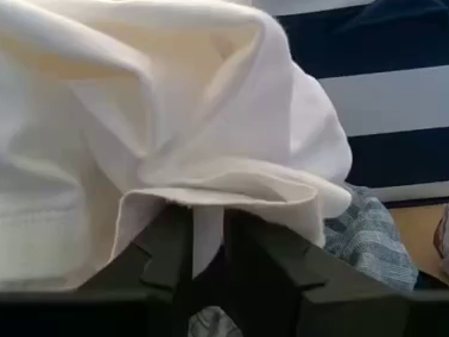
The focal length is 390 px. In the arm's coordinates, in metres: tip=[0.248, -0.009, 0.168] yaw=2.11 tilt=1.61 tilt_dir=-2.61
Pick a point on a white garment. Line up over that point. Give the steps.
White garment: at (114, 95)
Going straight down, the gripper lands at: (210, 217)
Offset right in the image ≈ -0.022 m
Offset up in the image ≈ 0.006 m
Image right, in the arm's axes = (cos(yaw), sin(yaw)) = (cos(2.11), sin(2.11)) = (-0.513, 0.858)
Image up, in the arm's axes = (-sin(yaw), cos(yaw)) = (-0.858, -0.513)
Move = offset right × image right + offset up × image up = -0.022 × (-0.513, 0.858) + 0.006 × (-0.858, -0.513) = (0.006, -0.022) m
Goal = tip + move = (0.248, -0.009) + (0.006, -0.022) = (0.254, -0.031) m
Length of the move = √(0.006² + (-0.022)²) = 0.023 m
Already lined up (within 0.02 m)? 0.023 ≥ 0.02, so no
